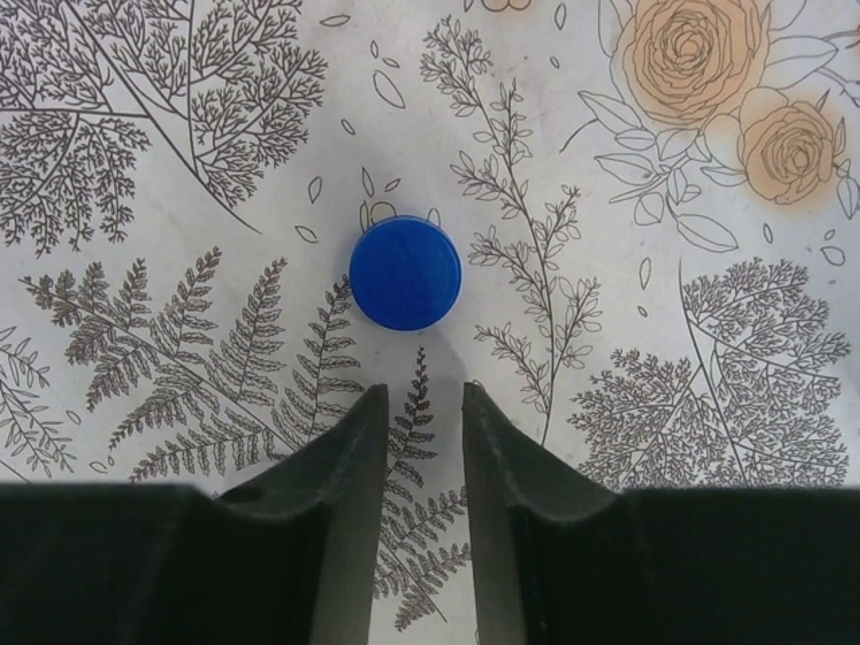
How much is the width of the blue cap located at (405,265), in cm? Number only.
Answer: 3.0
Could you estimate how far the blue cap located at (405,265) is from the camera, in cm? Number only.
Answer: 14.2
